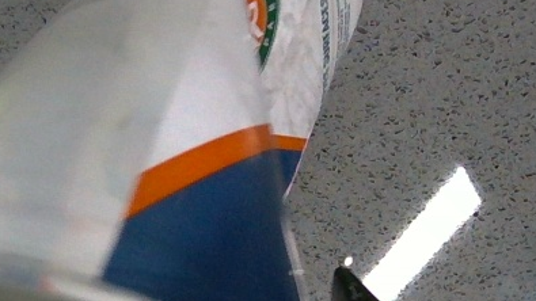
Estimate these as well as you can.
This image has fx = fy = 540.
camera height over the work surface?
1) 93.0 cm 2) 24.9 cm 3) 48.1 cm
2
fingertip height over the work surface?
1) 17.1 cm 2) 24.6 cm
1
